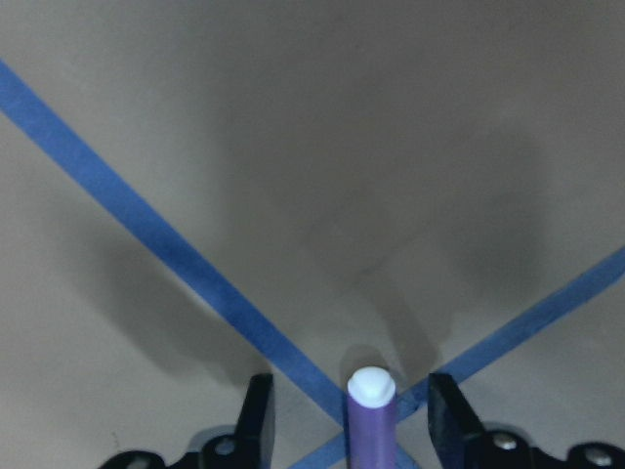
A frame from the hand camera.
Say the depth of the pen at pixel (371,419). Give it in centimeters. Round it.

14 cm.

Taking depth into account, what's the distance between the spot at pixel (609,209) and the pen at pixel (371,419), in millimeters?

95 mm.

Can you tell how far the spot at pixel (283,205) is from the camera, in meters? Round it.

0.13 m.

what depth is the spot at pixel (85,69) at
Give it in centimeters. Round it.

11 cm.

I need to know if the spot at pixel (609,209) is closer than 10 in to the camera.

Yes.

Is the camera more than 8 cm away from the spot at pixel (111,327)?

Yes.

